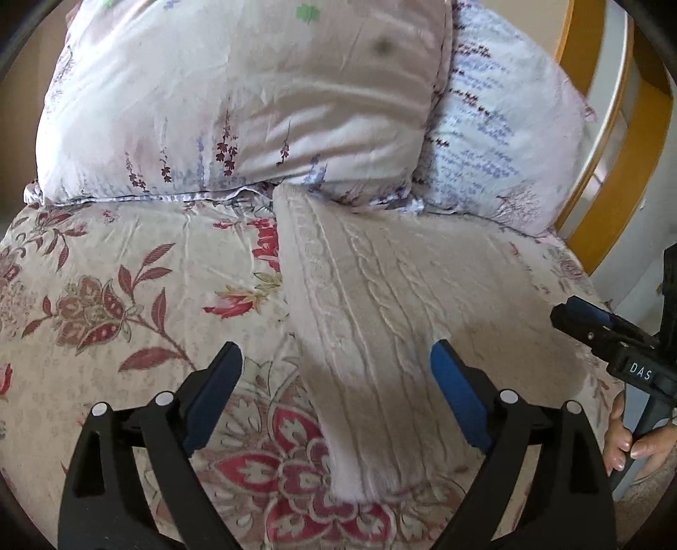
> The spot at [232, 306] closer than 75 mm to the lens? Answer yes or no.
No
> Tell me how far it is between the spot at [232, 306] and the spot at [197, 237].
86 mm
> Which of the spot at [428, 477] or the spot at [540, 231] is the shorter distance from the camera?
The spot at [428, 477]
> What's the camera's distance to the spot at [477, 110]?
276 mm
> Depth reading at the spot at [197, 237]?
210 mm
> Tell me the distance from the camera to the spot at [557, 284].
342 mm
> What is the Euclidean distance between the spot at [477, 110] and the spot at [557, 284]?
326 mm
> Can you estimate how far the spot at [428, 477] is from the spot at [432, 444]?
18 mm
